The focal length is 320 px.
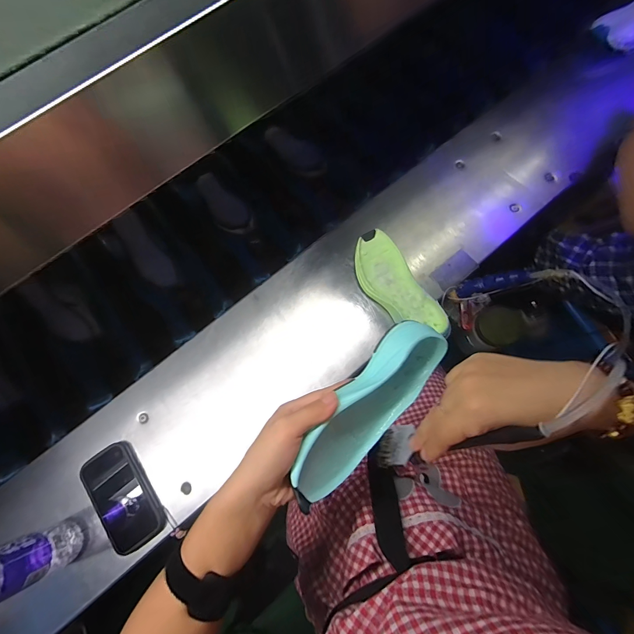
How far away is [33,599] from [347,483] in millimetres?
532

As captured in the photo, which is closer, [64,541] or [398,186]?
[64,541]

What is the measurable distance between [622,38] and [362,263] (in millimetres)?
864

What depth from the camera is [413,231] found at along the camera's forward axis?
638 mm

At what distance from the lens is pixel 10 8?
0.766ft

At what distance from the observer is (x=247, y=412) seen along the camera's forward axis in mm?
559

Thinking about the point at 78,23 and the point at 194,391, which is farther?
the point at 194,391

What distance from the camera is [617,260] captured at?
664 millimetres

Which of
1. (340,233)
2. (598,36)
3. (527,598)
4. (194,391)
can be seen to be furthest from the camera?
(598,36)

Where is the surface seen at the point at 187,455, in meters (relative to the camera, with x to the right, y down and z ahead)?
(-0.212, 0.228, 0.534)

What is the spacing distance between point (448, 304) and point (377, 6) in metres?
0.685

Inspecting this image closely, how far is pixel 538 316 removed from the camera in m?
1.050

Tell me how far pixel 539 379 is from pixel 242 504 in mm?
243

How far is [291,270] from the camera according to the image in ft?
2.053

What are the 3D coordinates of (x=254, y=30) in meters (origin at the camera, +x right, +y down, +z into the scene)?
(-0.110, -0.510, 0.577)

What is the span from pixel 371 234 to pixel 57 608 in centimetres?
77.4

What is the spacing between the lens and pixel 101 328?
2.110 feet

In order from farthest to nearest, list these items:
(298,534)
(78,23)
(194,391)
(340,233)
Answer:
(340,233) > (194,391) > (298,534) > (78,23)

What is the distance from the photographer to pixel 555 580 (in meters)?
0.392

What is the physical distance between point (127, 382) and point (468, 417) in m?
0.626

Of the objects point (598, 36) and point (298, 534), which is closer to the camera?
point (298, 534)

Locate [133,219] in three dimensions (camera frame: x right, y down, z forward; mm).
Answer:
(-365, -194, 645)

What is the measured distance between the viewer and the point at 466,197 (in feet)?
2.171
